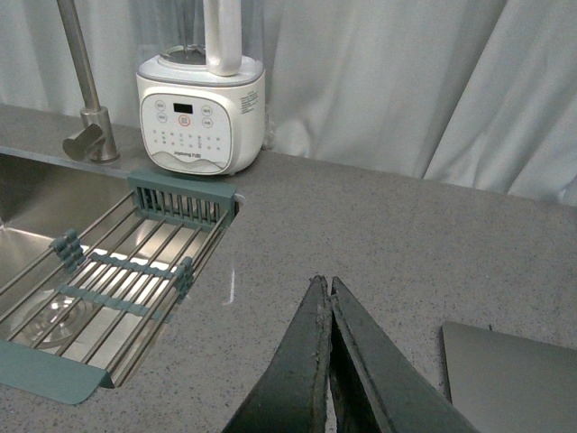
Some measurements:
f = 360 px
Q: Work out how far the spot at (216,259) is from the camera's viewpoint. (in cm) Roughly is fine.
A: About 48 cm from the camera.
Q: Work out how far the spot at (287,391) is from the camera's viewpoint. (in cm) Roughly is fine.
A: About 6 cm from the camera.
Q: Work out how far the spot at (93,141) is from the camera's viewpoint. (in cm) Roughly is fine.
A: About 63 cm from the camera.
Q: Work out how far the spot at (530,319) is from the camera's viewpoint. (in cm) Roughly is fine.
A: About 44 cm from the camera.
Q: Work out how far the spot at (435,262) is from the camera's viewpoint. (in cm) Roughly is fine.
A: About 51 cm from the camera.
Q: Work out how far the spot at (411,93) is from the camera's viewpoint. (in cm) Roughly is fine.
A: About 62 cm from the camera.
